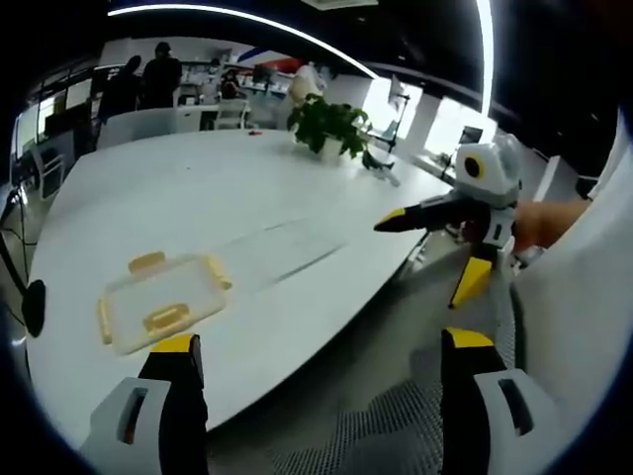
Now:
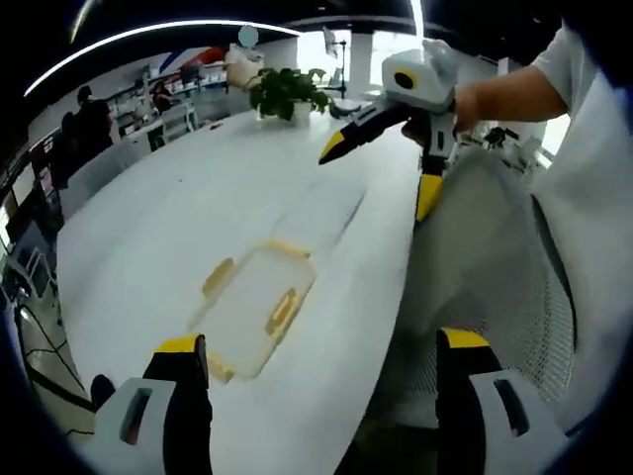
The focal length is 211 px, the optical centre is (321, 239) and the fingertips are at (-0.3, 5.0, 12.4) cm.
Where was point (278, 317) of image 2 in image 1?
[158, 320]
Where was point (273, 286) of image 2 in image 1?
[177, 294]
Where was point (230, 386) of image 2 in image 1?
[107, 348]
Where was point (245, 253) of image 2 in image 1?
[182, 256]
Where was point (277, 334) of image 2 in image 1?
[154, 334]
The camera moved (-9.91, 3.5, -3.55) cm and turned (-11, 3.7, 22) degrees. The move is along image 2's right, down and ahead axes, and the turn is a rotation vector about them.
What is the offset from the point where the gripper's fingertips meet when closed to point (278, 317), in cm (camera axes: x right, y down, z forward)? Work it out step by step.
In image 1: (158, 320)
Lens distortion: too large to triangulate
Depth ~ 20.5 cm
Right of the camera ~ -4.5 cm
Down from the camera ~ 8.1 cm
Offset = (right, down, depth) - fingertips = (-4.5, 8.1, 20.5) - (-0.3, 5.0, 12.4) = (-4.2, 3.1, 8.1) cm
If I closed now, would that point be between the fingertips? no
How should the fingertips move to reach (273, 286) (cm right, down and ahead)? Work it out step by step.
In image 1: (177, 294)
Lens distortion: too large to triangulate
Depth ~ 26.6 cm
Right of the camera ~ -6.3 cm
Down from the camera ~ 6.2 cm
Offset = (right, down, depth) - fingertips = (-6.3, 6.2, 26.6) - (-0.3, 5.0, 12.4) = (-6.0, 1.2, 14.2) cm
If I closed now, would that point be between the fingertips? no
